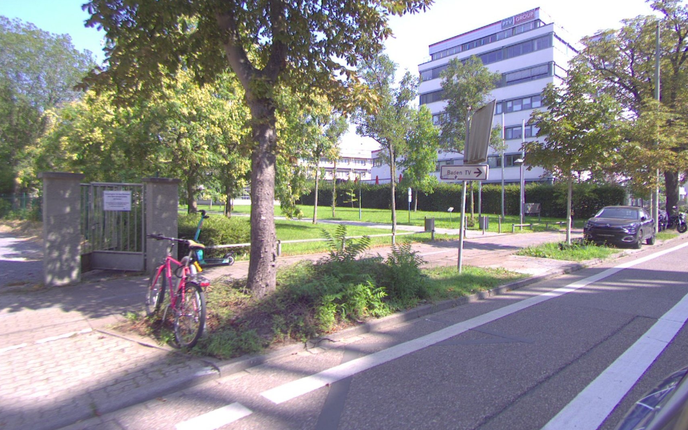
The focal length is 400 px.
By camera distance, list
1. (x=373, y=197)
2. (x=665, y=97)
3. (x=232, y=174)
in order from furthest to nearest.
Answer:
(x=373, y=197) → (x=665, y=97) → (x=232, y=174)

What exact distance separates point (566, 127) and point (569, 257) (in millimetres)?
3809

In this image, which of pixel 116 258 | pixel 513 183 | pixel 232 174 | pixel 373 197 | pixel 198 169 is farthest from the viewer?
pixel 373 197

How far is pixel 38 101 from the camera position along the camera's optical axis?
82.9ft

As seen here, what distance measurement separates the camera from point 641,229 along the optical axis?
14.9 meters

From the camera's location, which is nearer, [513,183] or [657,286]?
[657,286]

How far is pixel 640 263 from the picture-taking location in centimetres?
1046

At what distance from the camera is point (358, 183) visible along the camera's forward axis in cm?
5688

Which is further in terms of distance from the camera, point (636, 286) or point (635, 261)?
point (635, 261)

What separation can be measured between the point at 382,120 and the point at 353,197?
40425 mm

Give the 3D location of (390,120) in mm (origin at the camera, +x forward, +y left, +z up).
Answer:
(16604, -1908, 3790)

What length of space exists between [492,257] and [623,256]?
4.38 metres

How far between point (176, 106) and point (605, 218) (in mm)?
15488

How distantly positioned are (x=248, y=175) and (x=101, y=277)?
5.23 metres

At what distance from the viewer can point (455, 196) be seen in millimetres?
45773

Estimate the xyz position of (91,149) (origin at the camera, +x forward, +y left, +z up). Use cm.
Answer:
(1101, 715, 177)

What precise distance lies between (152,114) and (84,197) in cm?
271

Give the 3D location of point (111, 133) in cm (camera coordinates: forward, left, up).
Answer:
(1035, 617, 209)

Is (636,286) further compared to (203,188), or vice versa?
(203,188)

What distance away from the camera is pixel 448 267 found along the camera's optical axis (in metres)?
8.91

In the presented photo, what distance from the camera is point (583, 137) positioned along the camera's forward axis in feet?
41.3

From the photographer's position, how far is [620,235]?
49.7ft

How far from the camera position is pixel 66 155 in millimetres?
10867
